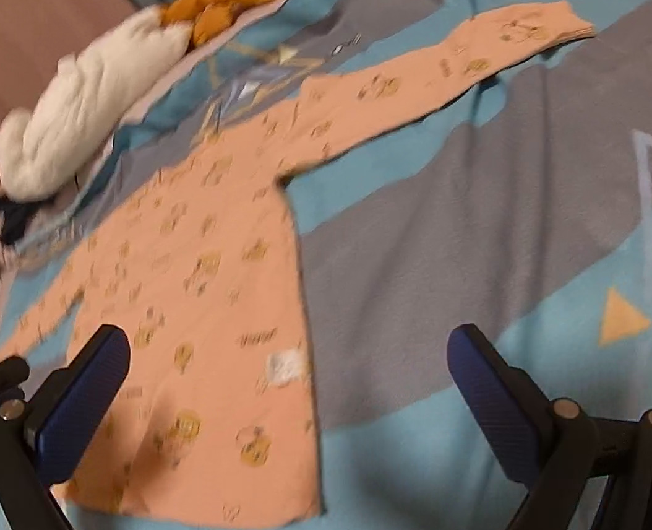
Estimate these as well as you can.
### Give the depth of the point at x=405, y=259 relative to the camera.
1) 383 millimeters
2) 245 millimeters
2

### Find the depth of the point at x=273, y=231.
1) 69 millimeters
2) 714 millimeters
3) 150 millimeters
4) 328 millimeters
4

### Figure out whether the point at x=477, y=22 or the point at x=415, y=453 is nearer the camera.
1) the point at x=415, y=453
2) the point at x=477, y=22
1

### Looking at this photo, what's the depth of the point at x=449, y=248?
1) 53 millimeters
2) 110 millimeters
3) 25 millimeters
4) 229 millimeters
4

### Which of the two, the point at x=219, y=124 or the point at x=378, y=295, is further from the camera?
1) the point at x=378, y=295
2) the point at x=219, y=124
2

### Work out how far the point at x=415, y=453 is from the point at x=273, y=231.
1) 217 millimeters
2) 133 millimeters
1

